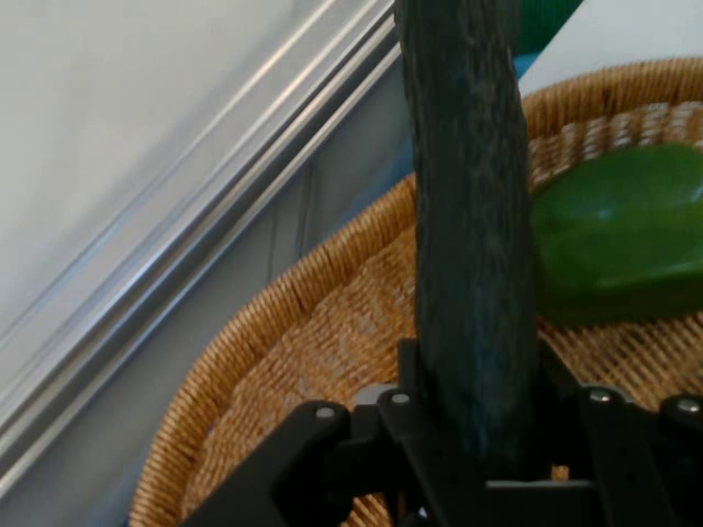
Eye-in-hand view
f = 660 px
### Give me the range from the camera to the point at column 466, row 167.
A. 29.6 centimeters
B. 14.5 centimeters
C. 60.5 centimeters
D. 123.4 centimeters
B. 14.5 centimeters

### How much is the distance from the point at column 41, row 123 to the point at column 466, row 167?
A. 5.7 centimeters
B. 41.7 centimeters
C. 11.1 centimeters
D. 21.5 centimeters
B. 41.7 centimeters

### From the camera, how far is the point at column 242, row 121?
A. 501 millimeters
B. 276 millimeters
A. 501 millimeters

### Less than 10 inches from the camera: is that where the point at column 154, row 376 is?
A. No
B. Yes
A. No

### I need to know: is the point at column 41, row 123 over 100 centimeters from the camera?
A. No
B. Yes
A. No

